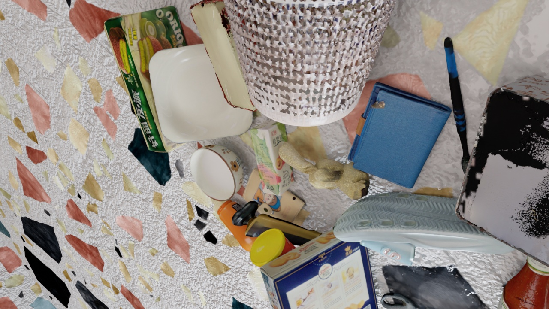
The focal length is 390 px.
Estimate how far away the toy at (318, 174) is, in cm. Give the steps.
Edges: (278, 153), (369, 183)
Real size ≈ 15.2 cm
Size in pixels = √((369 − 278)² + (183 − 153)²) = 96 px
Depth = focal length × real size / size in pixels = 390 × 15.2 / 96 = 61.8 cm
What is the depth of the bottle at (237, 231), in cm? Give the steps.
Edges: (212, 199), (250, 248)
Real size ≈ 12.6 cm
Size in pixels = √((250 − 212)² + (248 − 199)²) = 62 px
Depth = focal length × real size / size in pixels = 390 × 12.6 / 62 = 79.3 cm
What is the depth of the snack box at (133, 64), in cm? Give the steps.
Edges: (133, 13), (178, 147)
Real size ≈ 25.4 cm
Size in pixels = √((178 − 133)² + (147 − 13)²) = 141 px
Depth = focal length × real size / size in pixels = 390 × 25.4 / 141 = 70.3 cm
